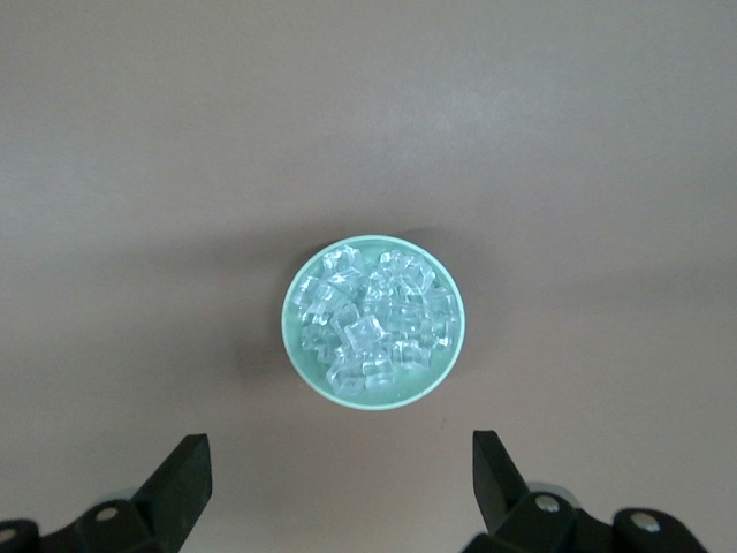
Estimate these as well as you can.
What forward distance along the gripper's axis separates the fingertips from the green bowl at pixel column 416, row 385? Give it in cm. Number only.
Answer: 17.6
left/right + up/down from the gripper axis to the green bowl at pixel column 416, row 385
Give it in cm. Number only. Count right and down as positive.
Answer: [4.7, 4.4]
